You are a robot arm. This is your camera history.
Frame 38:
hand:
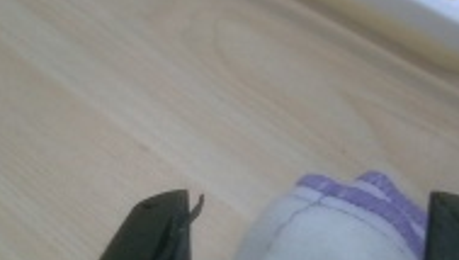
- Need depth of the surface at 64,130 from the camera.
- roughly 22.2 cm
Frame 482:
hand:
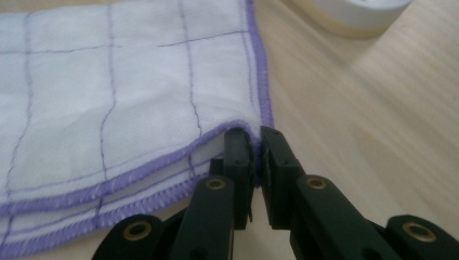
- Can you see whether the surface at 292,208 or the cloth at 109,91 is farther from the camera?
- the cloth at 109,91
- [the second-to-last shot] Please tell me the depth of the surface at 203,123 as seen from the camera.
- roughly 21.8 cm
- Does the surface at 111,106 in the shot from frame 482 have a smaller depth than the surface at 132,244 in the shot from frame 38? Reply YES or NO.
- NO
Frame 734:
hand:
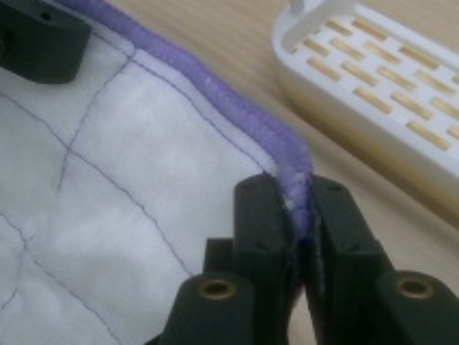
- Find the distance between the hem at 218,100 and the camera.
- roughly 10.8 cm
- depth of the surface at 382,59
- roughly 23.8 cm
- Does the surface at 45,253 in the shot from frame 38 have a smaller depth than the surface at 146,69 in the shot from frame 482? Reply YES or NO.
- NO
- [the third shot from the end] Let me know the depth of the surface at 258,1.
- roughly 25.7 cm
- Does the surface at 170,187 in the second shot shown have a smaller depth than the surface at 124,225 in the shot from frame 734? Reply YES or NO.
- YES
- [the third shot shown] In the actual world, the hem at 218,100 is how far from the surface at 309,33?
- roughly 16.2 cm
